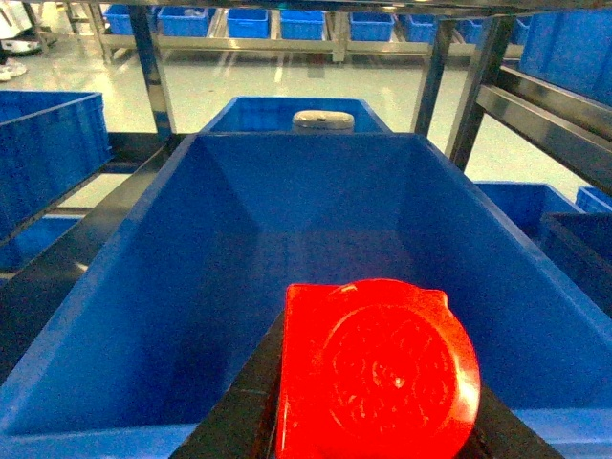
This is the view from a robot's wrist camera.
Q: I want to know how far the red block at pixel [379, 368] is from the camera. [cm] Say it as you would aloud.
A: Six centimetres.
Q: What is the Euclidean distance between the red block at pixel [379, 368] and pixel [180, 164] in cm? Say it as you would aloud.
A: Forty-six centimetres.
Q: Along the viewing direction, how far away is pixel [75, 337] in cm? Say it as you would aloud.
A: Twenty-three centimetres.
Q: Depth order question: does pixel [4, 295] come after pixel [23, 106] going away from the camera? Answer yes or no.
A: No.
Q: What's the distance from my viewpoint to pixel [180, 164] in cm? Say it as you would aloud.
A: Forty-seven centimetres.
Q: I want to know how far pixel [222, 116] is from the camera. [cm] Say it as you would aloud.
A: Seventy-seven centimetres.
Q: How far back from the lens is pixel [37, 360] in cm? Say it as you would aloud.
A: Twenty-one centimetres.
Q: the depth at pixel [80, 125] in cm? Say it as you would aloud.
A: Eighty-seven centimetres.
